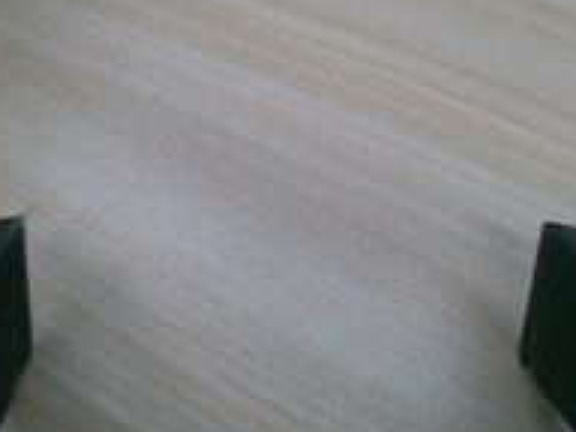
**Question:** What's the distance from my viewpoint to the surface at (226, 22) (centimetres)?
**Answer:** 13.7 cm.

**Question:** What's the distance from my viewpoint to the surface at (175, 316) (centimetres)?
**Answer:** 10.5 cm.

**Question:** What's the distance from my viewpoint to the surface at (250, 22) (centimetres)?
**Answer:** 13.8 cm.

